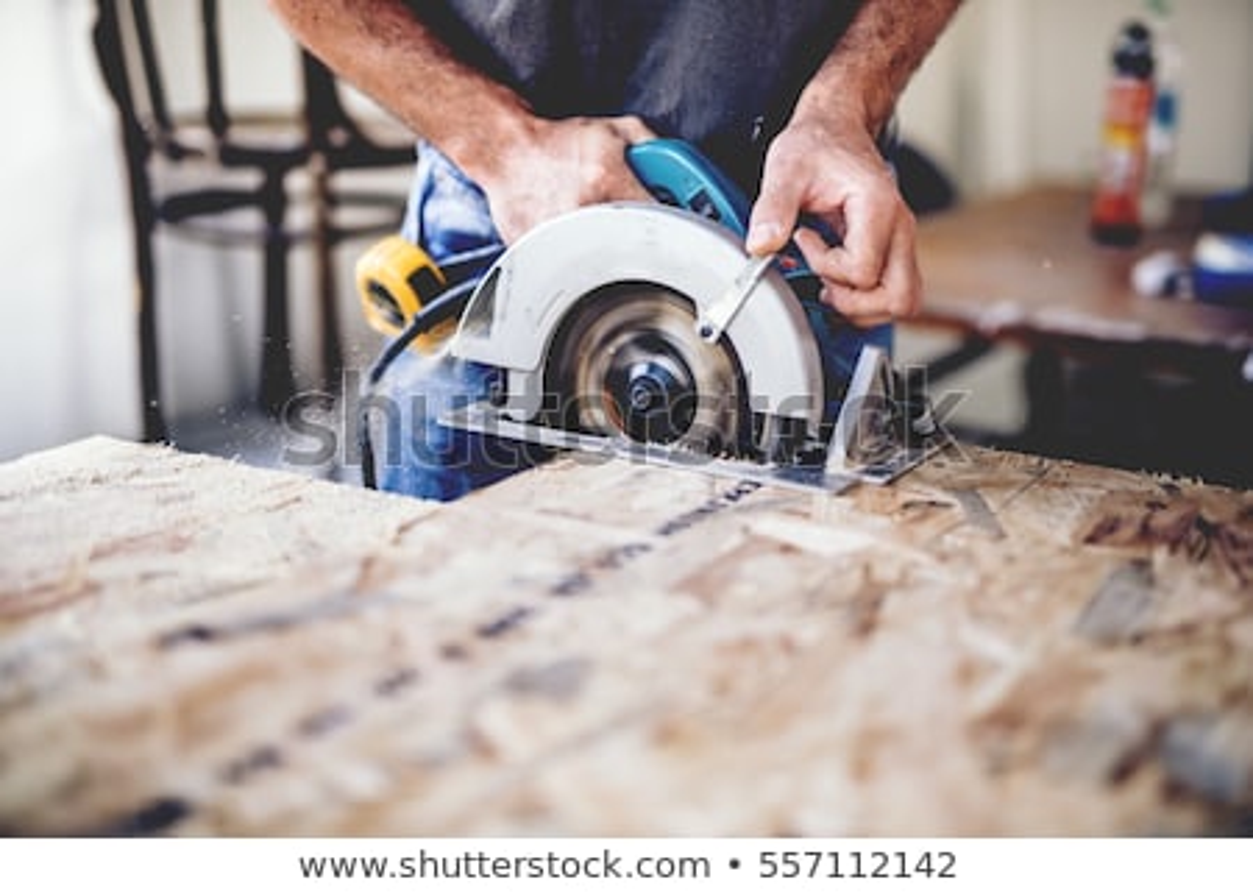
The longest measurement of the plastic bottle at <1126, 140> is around 0.23 m.
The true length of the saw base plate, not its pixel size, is 0.29 m.
